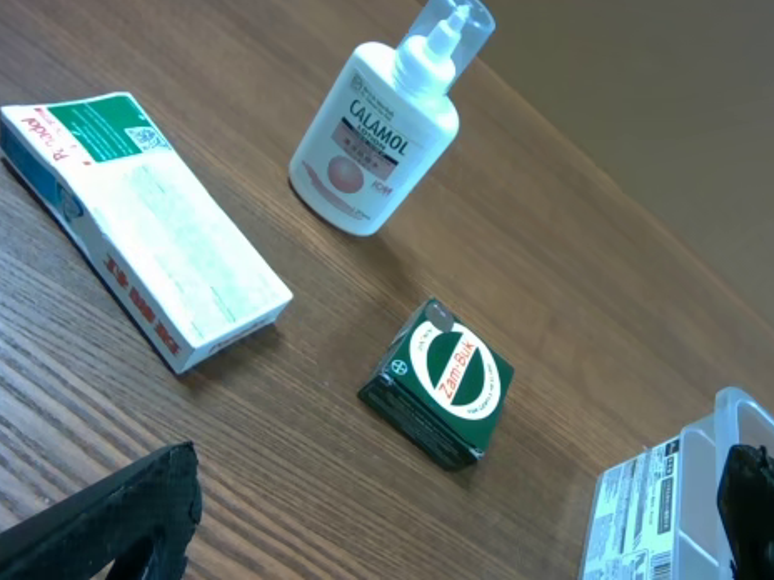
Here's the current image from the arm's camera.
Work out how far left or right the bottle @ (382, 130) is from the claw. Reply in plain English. About 0.038 meters left.
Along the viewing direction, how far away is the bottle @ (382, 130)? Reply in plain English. Its depth is about 0.260 meters.
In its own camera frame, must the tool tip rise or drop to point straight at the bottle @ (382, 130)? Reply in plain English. Direction: up.
